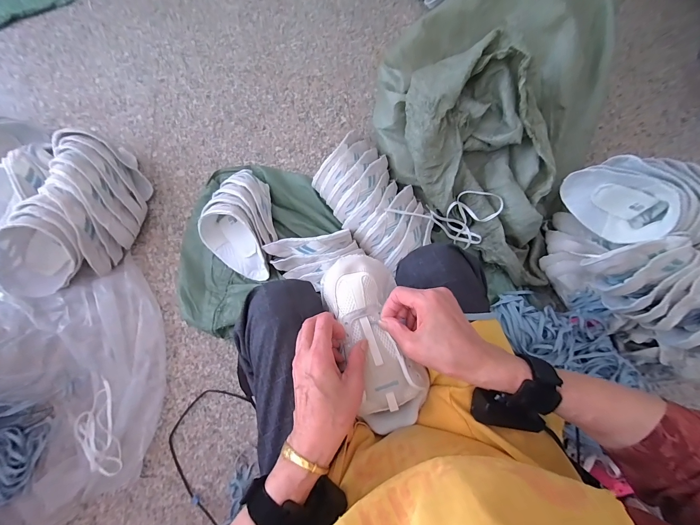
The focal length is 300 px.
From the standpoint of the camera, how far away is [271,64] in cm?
100.6

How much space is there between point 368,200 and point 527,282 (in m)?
0.475

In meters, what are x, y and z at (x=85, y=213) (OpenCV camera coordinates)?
(-0.622, -0.115, 0.709)

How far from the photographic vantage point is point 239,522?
26.3 cm

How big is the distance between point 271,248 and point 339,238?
0.168 m

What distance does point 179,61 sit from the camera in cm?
100.0

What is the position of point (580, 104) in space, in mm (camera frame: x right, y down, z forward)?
(611, -420, 801)

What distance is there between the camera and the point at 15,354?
715 millimetres

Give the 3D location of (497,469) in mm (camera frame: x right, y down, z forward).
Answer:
(107, 150, 219)

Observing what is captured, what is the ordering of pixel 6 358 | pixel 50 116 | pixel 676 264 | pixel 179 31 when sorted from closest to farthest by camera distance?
pixel 676 264 < pixel 6 358 < pixel 50 116 < pixel 179 31

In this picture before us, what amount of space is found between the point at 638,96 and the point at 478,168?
748 mm

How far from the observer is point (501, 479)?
0.202m

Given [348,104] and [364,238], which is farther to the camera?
[348,104]

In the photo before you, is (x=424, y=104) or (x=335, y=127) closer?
(x=424, y=104)

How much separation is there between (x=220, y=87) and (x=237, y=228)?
1.700 feet

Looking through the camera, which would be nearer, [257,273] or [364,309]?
[364,309]

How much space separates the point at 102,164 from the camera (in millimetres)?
762

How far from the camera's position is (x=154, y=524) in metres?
0.671

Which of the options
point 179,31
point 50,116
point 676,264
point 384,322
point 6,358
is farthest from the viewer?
point 179,31

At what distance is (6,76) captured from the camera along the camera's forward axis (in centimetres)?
97.3

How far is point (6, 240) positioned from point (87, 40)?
0.790 metres

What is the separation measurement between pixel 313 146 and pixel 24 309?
2.786 feet

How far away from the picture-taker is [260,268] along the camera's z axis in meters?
0.811
